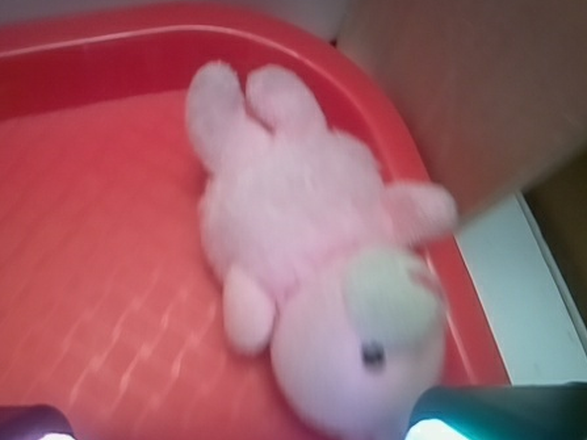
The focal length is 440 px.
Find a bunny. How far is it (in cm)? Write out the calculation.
Location: (309, 238)
Opposite edges: (225, 329), (443, 301)
Apparent span = sqrt((443 - 225)**2 + (329 - 301)**2) = 220 px
True span ~ 4.2 cm
Distance = focal length * true span / apparent span = 440 * 4.2 / 220 = 8.4 cm
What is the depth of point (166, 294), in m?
0.108
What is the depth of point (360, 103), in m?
0.111
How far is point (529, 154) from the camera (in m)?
0.081
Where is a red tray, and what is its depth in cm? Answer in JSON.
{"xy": [17, 175], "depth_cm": 11.4}
